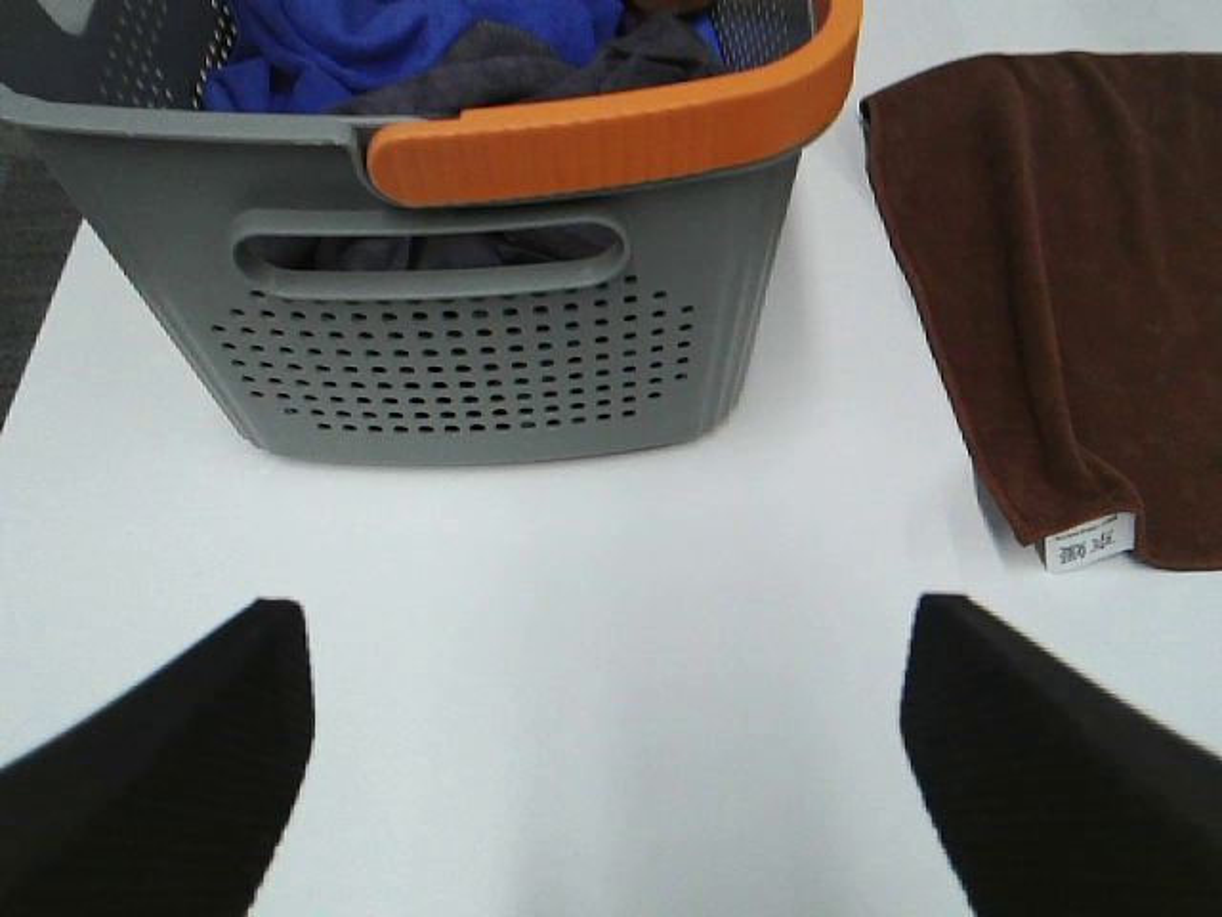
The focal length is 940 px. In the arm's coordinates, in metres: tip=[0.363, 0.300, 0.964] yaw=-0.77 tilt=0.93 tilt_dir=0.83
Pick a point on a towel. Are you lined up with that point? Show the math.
Towel: at (1070, 268)
Going straight down, the gripper lands at: (611, 884)
Offset right in the picture ≈ 0.228 m
Offset up in the picture ≈ 0.279 m
Picture right, in the arm's axes = (cos(yaw), sin(yaw)) = (cos(-0.77), sin(-0.77)) = (0.718, -0.696)
Picture up, in the arm's axes = (-sin(yaw), cos(yaw)) = (0.696, 0.718)
Move = offset right × picture right + offset up × picture up = 0.228 × (0.718, -0.696) + 0.279 × (0.696, 0.718) = (0.358, 0.042) m
New position = tip + move = (0.363, 0.300) + (0.358, 0.042) = (0.721, 0.342) m
Distance to move = √(0.358² + 0.042²) = 0.360 m
Lined up (within 0.02 m)? 0.360 ≥ 0.02, so no
